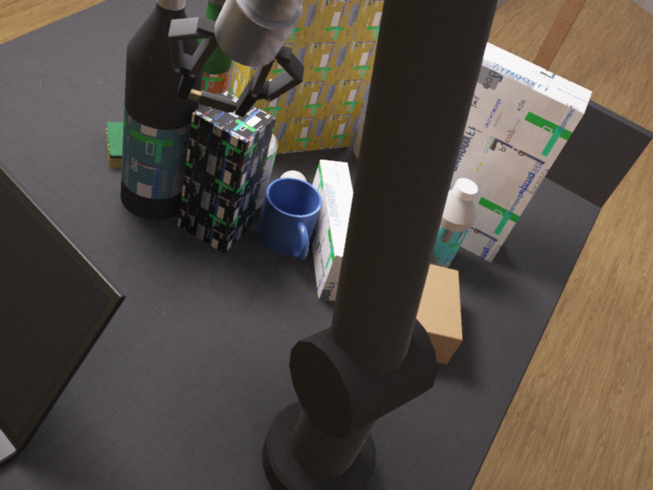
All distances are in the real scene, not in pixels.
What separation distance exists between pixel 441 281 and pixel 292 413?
282 mm

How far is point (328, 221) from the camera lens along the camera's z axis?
896 millimetres

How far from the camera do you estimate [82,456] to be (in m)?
0.699

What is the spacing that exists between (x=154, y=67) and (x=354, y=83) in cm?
36.6

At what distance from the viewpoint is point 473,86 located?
17.61 inches

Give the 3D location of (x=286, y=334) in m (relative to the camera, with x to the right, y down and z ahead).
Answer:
(-0.050, 0.111, 0.862)

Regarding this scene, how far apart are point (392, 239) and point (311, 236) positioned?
19.25 inches

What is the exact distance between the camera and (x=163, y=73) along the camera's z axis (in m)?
0.771

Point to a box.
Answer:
[330,224]

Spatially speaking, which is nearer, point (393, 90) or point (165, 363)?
point (393, 90)

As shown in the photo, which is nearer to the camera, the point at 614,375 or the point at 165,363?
the point at 165,363

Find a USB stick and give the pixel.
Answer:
[213, 100]

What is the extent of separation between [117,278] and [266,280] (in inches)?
7.36

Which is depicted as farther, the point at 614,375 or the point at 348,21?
the point at 614,375

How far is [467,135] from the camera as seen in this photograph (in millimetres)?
933

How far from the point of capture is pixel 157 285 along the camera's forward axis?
0.865 meters

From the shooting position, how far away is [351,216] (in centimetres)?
51.9

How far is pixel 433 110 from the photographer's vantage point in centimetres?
44.0

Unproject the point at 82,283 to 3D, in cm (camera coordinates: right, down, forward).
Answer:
(-22.8, 3.6, 64.9)
